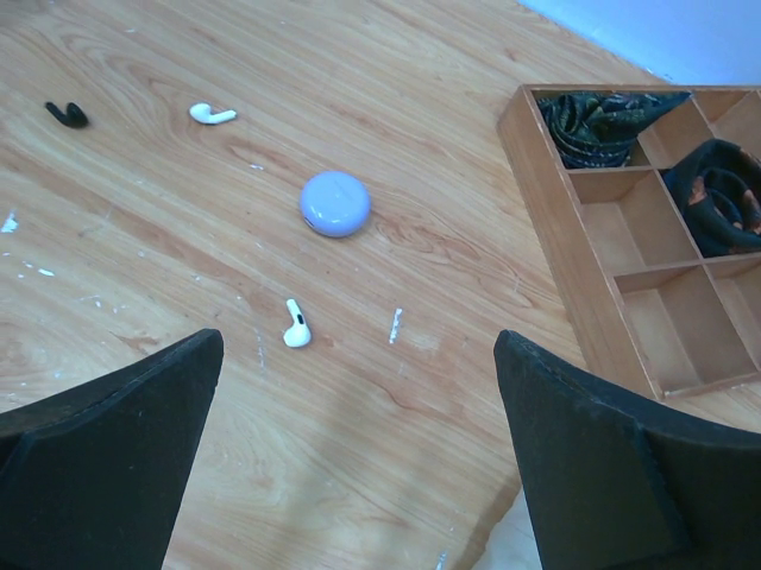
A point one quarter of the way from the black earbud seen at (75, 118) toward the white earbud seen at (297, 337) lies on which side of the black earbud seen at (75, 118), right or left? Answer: right
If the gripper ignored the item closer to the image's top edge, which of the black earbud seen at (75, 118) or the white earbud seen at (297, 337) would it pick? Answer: the white earbud
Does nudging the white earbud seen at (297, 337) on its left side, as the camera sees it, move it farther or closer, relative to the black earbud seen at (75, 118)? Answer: farther
